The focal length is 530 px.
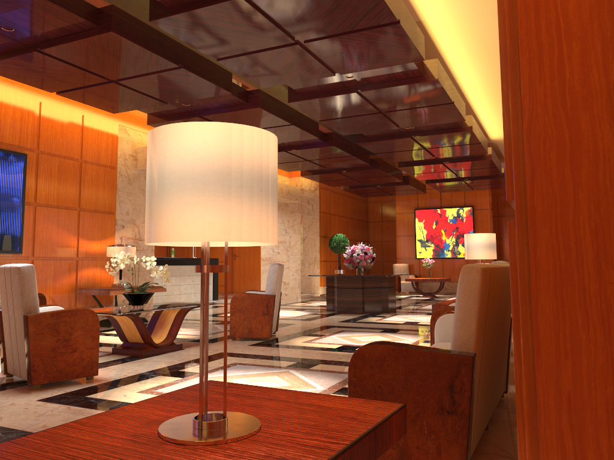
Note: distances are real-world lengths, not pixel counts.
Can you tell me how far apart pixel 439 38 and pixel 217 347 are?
5.23 m

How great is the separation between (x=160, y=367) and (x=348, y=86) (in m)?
4.38

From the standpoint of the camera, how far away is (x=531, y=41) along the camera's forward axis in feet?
4.00

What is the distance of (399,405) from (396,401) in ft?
2.73

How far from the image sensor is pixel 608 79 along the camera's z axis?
1.14 m

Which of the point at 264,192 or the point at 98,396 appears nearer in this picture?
the point at 264,192

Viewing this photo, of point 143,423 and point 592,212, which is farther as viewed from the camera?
point 143,423

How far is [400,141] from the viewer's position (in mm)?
10109

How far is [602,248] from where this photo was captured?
1.12 metres

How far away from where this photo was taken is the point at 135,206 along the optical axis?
387 inches

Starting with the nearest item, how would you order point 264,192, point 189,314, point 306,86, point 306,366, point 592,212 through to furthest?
point 592,212 → point 264,192 → point 306,366 → point 306,86 → point 189,314

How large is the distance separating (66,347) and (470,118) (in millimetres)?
7576

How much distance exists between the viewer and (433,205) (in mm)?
18329

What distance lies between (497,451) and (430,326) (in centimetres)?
173

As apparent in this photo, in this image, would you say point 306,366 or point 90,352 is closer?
point 90,352

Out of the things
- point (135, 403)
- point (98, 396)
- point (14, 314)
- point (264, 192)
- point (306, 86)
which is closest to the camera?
point (264, 192)

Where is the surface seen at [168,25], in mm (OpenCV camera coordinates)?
(-1357, -1794, 5194)

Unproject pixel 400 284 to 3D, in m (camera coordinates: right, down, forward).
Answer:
(3.06, 2.48, 17.45)

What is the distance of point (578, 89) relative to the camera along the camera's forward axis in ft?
3.83

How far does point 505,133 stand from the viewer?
130 centimetres

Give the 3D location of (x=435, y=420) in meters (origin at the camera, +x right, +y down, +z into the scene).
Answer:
(0.54, 0.89, 2.22)

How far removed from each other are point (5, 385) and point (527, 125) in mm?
4491

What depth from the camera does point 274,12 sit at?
4.94 m
